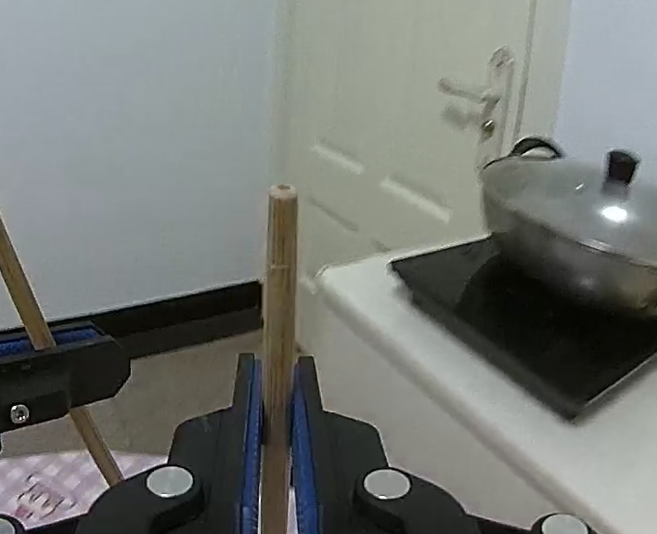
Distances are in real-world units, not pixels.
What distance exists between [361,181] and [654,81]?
0.81 metres

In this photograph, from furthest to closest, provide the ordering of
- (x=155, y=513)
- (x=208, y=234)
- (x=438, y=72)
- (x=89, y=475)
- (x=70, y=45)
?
(x=208, y=234)
(x=70, y=45)
(x=438, y=72)
(x=89, y=475)
(x=155, y=513)

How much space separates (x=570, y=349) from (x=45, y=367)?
49.8cm

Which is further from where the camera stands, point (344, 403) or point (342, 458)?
point (344, 403)

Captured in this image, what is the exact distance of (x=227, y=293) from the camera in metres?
1.93

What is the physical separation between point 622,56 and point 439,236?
0.56m

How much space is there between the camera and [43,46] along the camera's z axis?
129.3 centimetres

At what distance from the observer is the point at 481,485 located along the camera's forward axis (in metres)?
0.49

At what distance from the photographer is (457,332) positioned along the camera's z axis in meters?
0.56

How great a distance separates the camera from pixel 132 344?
5.809 ft

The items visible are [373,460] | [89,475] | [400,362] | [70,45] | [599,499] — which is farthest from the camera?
[70,45]

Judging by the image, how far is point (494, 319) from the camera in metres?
0.56

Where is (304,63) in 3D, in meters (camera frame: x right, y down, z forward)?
(-0.060, -0.564, 1.530)

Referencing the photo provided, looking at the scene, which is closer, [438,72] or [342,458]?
[342,458]

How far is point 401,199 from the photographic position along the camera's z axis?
1.31 metres

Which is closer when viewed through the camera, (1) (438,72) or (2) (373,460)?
(2) (373,460)

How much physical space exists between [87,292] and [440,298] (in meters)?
1.38

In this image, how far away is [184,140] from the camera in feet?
5.33

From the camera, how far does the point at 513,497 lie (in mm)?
460

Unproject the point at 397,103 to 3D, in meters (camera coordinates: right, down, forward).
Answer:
(0.159, -0.362, 1.243)

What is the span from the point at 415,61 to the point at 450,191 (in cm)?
28.9

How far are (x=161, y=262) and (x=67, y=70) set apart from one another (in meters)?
0.68

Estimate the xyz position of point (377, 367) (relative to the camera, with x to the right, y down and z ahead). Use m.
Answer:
(0.053, 0.107, 0.609)
